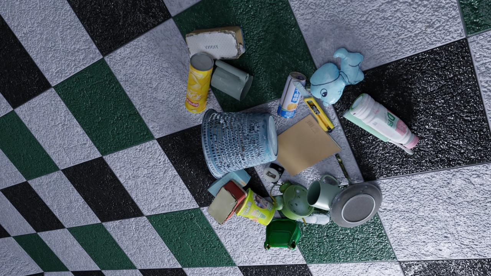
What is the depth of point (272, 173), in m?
1.209
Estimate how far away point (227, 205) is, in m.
1.239
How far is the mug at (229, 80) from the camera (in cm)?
104.6
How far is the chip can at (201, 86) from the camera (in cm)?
108.7
